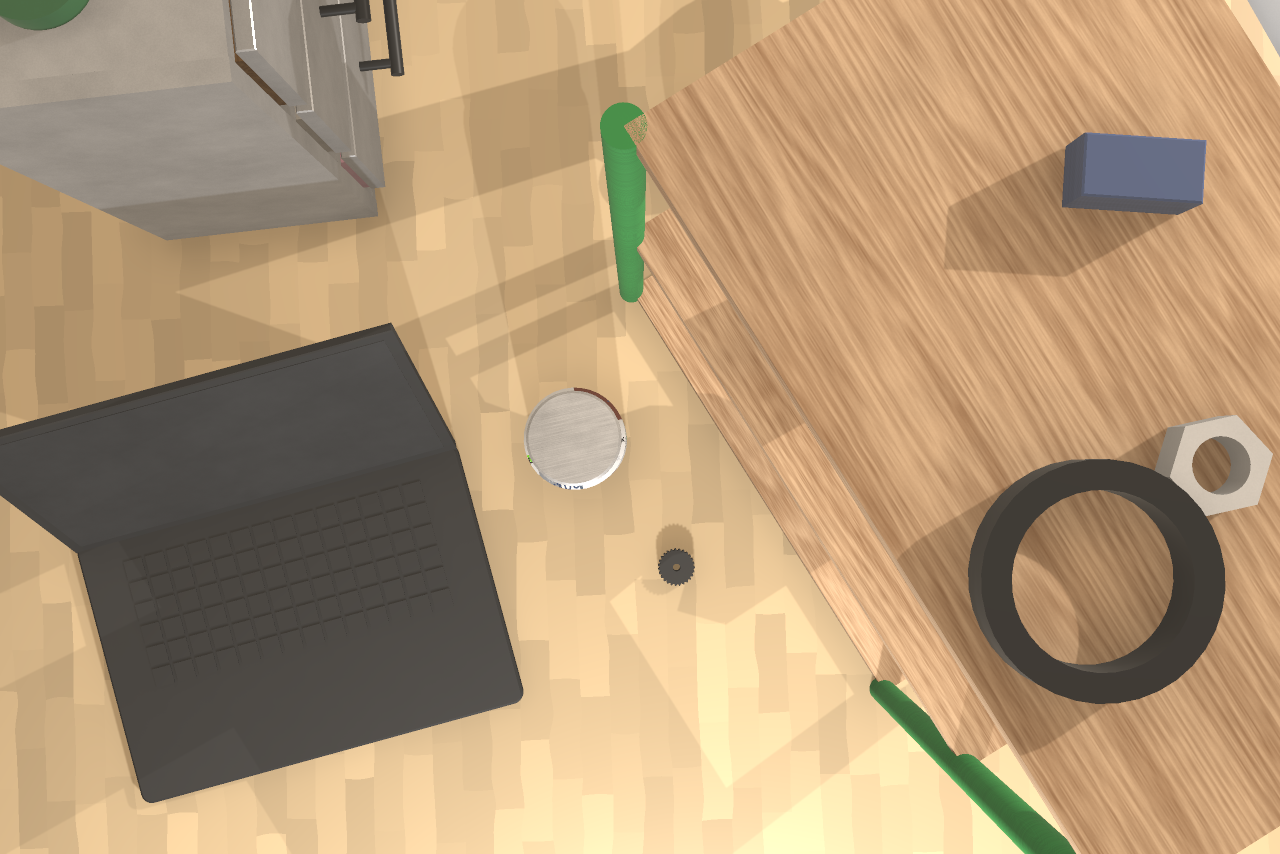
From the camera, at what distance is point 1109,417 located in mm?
626

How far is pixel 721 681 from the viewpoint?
4.098ft

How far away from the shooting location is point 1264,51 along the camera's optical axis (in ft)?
4.135

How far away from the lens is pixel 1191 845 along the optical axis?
62.3 centimetres

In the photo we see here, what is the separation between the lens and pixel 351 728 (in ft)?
4.056

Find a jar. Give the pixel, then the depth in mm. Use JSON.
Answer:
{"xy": [575, 438], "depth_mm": 1118}

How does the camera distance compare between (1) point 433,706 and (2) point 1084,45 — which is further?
(1) point 433,706

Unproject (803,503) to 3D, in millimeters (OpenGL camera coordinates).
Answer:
(105, -49, -930)

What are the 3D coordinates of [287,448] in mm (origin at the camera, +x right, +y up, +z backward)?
(-285, -17, -1169)

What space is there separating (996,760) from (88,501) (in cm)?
79.0

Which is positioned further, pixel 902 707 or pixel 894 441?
pixel 902 707

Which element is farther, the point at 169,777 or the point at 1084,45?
the point at 169,777

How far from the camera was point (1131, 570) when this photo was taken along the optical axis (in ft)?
2.050

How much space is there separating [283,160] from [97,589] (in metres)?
0.453

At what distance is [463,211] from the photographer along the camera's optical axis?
1257 mm

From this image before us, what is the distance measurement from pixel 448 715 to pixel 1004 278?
0.756 meters

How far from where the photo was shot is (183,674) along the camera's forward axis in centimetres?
123.6

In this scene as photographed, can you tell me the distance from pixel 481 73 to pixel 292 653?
52.7cm
